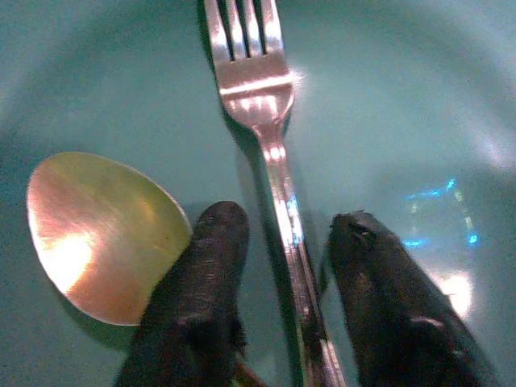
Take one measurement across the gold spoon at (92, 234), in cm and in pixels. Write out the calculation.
True span ≈ 3.9 cm
Opposite edges: (59, 289), (134, 169)
Apparent span = sqrt((134 - 59)^2 + (289 - 169)^2) = 142 px
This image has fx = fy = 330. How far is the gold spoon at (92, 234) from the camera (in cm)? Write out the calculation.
Distance = focal length * true span / apparent span = 330 * 3.9 / 142 = 9.1 cm
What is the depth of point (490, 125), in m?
0.111
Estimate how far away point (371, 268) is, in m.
0.087
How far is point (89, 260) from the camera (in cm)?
9.1
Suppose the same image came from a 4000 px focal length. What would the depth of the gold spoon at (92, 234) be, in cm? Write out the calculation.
Distance = focal length * true span / apparent span = 4000 * 3.9 / 142 = 109.9 cm
